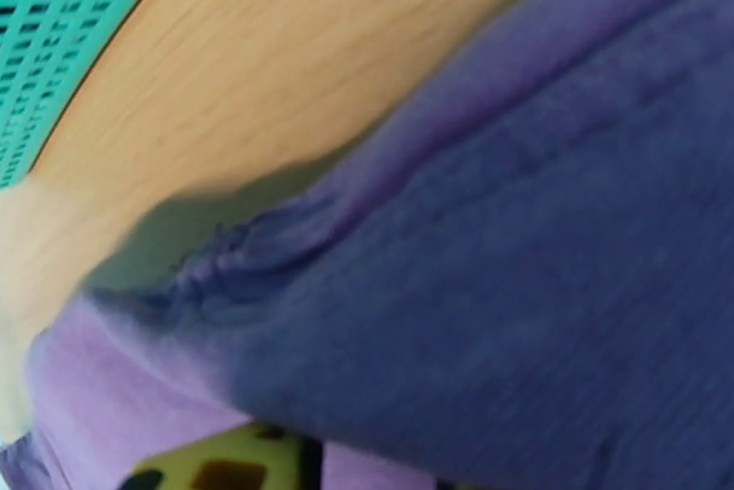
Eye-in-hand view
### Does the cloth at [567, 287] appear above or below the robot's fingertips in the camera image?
above

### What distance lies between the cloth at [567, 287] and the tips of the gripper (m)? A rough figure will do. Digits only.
0.04

